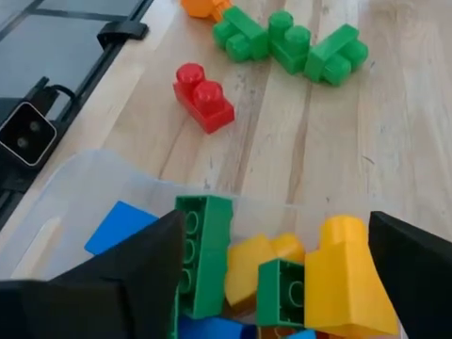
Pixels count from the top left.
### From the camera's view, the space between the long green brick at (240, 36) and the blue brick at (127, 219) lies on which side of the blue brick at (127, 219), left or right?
right

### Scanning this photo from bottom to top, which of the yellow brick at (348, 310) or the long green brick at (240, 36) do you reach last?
the long green brick

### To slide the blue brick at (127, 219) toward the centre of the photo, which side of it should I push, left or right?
left

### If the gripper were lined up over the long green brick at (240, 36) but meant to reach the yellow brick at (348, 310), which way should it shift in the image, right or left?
right

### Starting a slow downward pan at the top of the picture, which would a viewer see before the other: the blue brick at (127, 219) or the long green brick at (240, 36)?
the long green brick

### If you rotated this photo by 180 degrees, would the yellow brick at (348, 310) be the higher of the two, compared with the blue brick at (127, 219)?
yes

